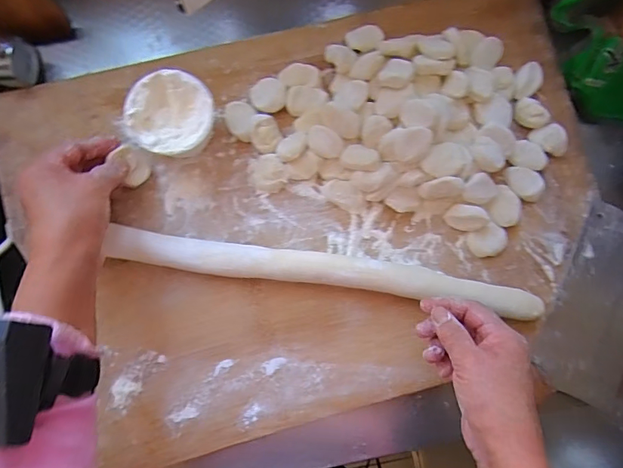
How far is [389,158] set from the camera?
0.422 meters

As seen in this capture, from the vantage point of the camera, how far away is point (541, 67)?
0.456 metres

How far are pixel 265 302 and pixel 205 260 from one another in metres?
0.073

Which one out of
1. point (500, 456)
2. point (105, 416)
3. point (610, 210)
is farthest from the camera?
point (610, 210)

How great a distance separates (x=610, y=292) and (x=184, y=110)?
1.526ft

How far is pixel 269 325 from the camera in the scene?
430mm

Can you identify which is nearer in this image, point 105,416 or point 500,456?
point 500,456

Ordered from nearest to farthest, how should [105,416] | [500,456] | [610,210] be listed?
1. [500,456]
2. [105,416]
3. [610,210]

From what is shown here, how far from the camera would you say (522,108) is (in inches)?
17.95

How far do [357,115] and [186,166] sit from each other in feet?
0.581

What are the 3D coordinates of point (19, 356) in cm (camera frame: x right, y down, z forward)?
(-17.0, 7.1, 25.4)

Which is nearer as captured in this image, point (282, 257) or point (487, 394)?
point (487, 394)

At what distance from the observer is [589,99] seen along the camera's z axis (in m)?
0.463

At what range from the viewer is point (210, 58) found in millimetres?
450

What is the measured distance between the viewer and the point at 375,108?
42.8 centimetres

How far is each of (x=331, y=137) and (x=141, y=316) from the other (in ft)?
0.833

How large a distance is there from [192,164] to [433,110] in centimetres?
24.0

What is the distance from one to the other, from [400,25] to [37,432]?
19.28 inches

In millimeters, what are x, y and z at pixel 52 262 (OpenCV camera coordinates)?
(-190, 21, 319)

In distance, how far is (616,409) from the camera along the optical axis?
45.4 centimetres

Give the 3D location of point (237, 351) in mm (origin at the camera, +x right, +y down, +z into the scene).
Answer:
(-73, 115, 426)

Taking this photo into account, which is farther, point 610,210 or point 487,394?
point 610,210

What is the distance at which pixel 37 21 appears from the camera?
0.429 meters
